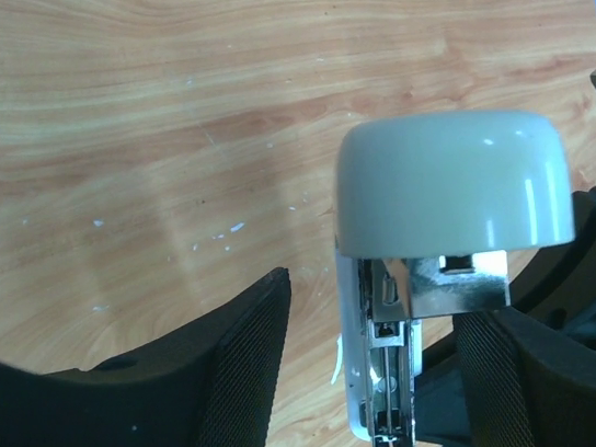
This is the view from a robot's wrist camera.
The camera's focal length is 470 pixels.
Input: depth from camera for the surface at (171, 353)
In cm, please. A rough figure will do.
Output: 9 cm.
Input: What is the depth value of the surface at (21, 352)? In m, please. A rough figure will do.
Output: 0.22 m.
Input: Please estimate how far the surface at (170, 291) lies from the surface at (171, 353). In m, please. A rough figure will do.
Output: 0.17 m.
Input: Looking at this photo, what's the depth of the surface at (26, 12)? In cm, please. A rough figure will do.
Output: 23 cm.
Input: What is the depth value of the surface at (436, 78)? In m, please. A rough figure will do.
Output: 0.38 m.
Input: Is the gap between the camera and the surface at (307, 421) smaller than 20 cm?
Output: No.
